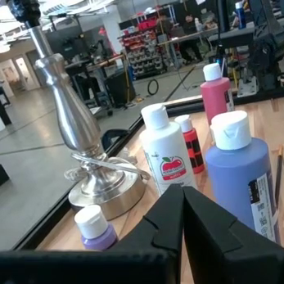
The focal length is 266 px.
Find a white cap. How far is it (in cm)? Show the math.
Pixel: (231, 131)
Edge pixels: (213, 134), (248, 127)
Apparent size = √((248 - 213)² + (134 - 127)²) = 36 px
True size ≈ 2.7 cm
Distance = focal length × true size / apparent size = 266 × 2.7 / 36 = 20.0 cm
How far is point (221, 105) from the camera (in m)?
0.47
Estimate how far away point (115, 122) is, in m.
3.22
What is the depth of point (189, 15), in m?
4.17
